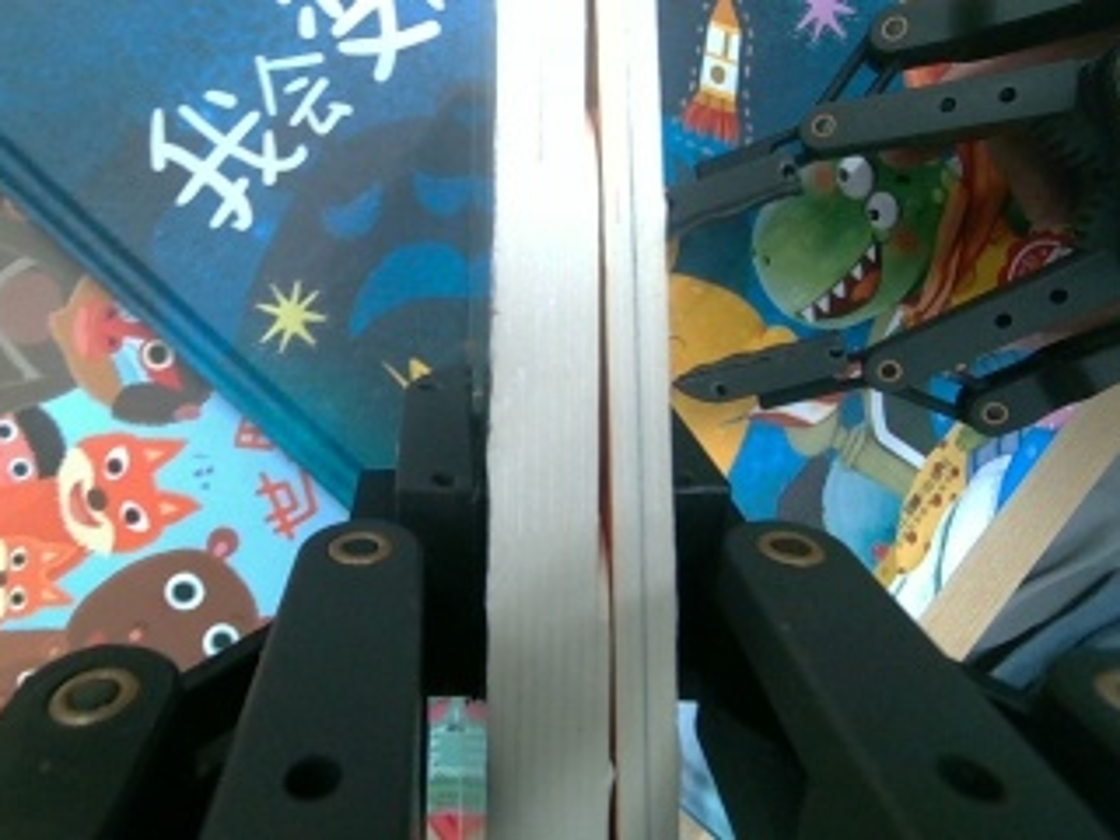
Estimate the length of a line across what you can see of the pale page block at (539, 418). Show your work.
Actual span ≈ 1.1 cm
Opposite edges: (490, 419), (595, 417)
Span in the image = sqrt((595 - 490)^2 + (419 - 417)^2) = 105 px
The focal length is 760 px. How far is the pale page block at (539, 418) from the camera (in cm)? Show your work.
Depth = focal length * actual span / span in the image = 760 * 1.1 / 105 = 8.0 cm
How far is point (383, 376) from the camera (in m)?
0.193
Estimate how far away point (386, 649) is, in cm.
6.2
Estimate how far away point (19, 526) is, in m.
0.184
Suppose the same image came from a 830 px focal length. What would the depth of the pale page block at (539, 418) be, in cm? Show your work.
Depth = focal length * actual span / span in the image = 830 * 1.1 / 105 = 8.7 cm
